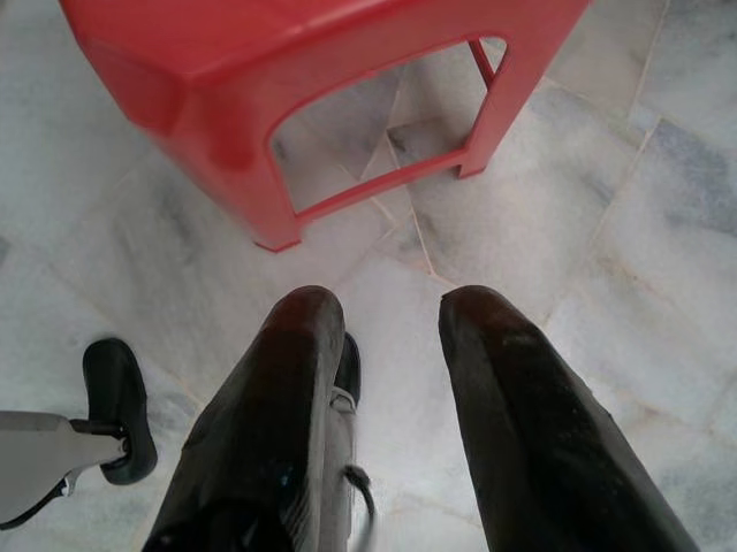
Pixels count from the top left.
### What is the depth value of the surface at [247, 366]?
Maybe 0.068 metres.

### What is the depth value of the surface at [677, 276]?
Maybe 0.646 metres.

### What is the depth value of the surface at [33, 152]?
Maybe 0.627 metres.

